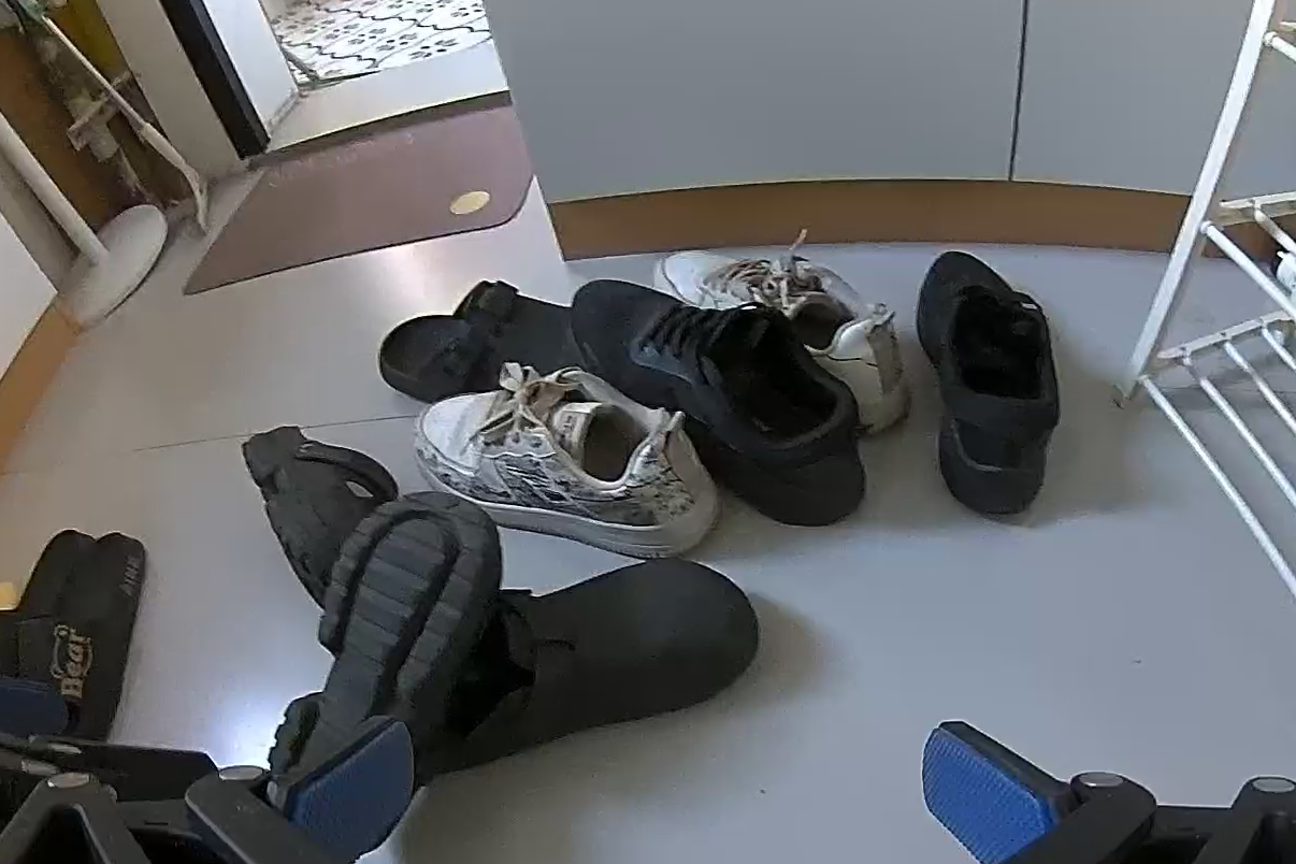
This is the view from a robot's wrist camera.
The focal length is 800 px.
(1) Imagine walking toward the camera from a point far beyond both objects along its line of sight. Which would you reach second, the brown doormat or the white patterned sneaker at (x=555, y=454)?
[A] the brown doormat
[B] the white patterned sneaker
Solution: B
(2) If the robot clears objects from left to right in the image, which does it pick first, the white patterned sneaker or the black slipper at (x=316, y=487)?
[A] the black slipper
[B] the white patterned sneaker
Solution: A
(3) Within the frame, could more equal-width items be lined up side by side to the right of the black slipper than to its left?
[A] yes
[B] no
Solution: A
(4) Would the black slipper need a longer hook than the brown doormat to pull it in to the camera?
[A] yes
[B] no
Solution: B
